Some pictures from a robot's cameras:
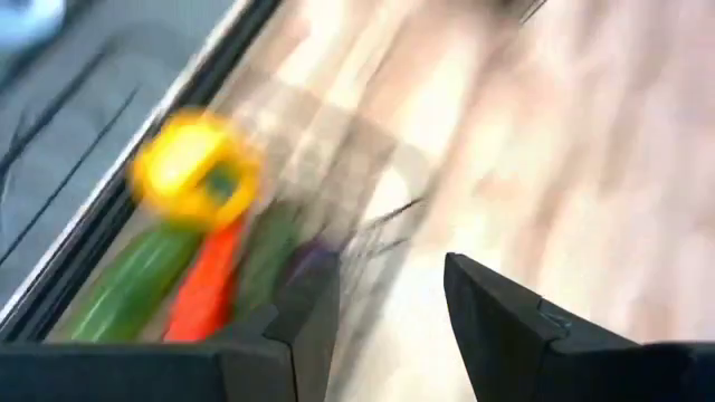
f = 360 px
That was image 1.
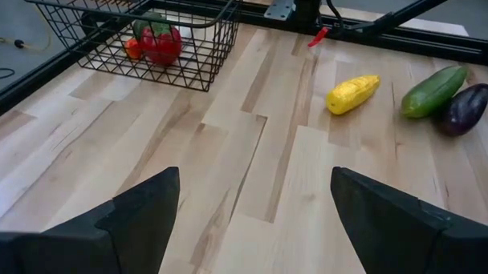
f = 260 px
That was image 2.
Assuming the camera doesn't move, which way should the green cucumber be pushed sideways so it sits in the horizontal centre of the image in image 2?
Left
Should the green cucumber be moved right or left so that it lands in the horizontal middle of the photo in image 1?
Right
